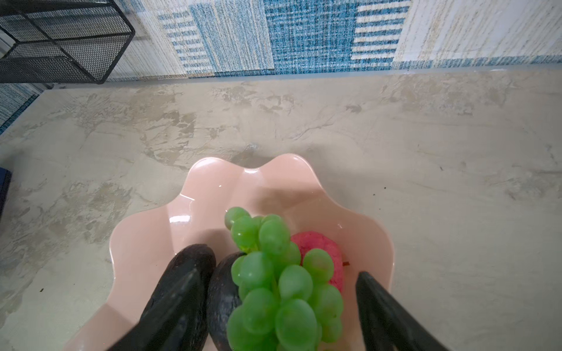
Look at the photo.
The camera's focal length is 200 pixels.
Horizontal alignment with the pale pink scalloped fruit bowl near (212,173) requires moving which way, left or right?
left
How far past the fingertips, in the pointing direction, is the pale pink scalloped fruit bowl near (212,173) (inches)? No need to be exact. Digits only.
5
